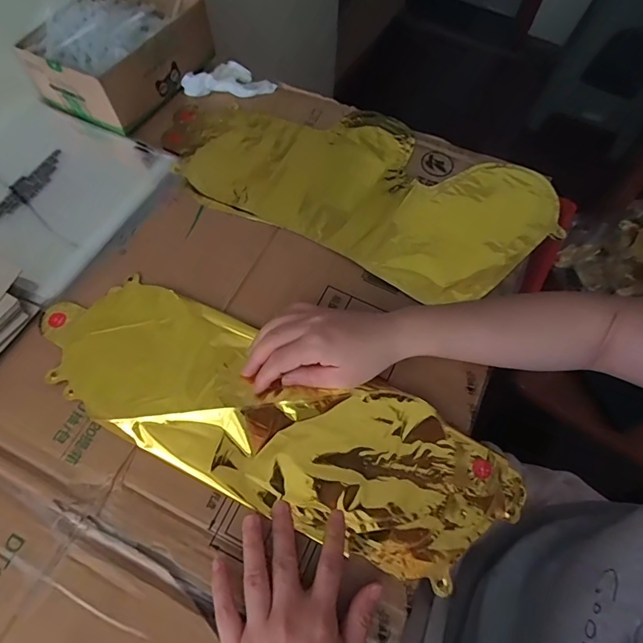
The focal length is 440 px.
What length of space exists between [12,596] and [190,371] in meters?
0.201

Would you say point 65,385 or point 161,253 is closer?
point 65,385

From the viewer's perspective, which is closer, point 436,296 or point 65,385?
point 65,385

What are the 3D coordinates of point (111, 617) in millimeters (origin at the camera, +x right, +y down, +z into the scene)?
(-149, 210, 311)

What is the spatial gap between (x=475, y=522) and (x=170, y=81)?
0.577 meters

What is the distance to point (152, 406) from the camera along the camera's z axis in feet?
1.213

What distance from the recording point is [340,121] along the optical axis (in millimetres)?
542

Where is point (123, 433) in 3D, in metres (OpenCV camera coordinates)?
(-0.162, 0.092, 0.358)

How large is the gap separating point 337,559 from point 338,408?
11.5cm

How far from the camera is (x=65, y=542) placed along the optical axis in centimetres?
33.0

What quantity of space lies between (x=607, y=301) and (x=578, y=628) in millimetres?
259

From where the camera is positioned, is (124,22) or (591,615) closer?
(591,615)

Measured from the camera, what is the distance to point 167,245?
1.469 ft

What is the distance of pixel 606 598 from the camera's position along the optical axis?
0.904ft

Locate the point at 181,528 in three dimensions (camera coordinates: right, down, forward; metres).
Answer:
(-0.108, 0.160, 0.338)

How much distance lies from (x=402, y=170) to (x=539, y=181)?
161mm

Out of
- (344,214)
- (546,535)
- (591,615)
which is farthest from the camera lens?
(344,214)

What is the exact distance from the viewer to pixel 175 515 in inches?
13.42

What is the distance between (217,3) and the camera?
102.8 cm

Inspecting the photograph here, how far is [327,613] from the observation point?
29.6 cm

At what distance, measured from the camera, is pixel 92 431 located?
14.30 inches

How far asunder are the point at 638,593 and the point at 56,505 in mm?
403

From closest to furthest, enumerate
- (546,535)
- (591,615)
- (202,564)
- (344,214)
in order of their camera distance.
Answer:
(591,615)
(202,564)
(546,535)
(344,214)
